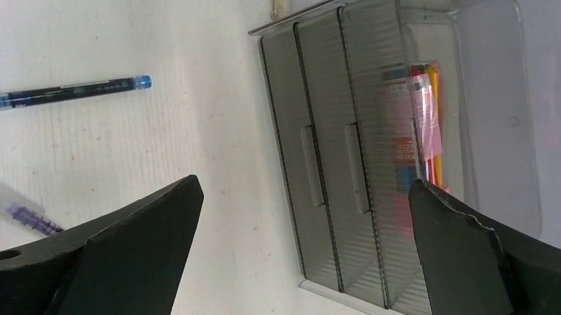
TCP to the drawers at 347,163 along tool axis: 11.3cm.
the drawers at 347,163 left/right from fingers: 2.6cm right.
